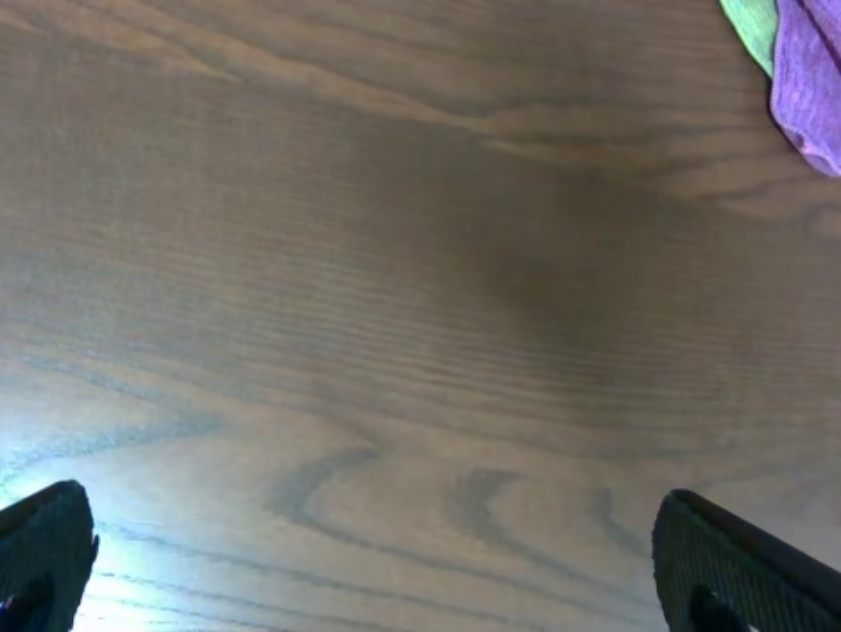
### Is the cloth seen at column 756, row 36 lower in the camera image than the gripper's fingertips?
no

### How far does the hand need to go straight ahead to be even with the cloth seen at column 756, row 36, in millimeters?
about 338 millimeters

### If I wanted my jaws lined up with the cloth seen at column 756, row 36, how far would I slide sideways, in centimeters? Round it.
right by 25 centimeters

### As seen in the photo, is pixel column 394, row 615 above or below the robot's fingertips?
below

